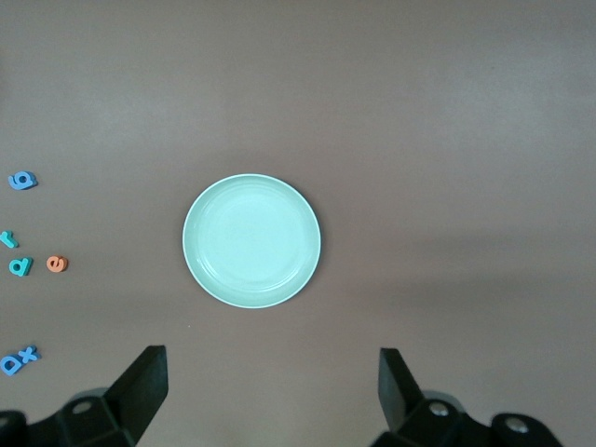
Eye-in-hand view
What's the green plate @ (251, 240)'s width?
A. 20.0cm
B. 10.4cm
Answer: A
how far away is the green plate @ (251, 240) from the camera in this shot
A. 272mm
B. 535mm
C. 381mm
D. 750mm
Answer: B
